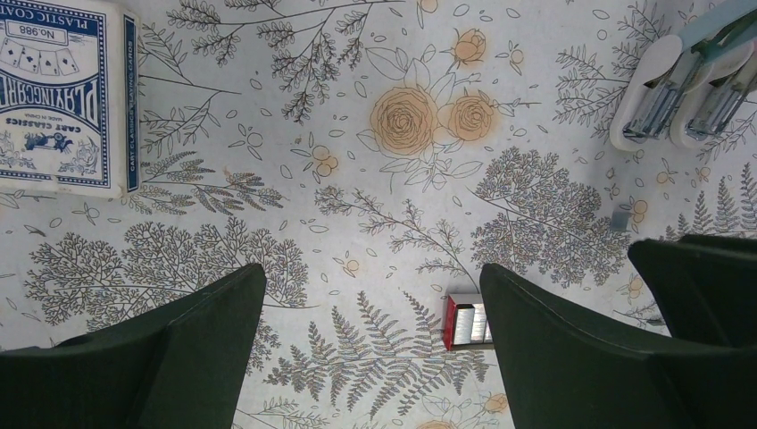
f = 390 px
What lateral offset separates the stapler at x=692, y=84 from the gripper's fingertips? 0.186 m right
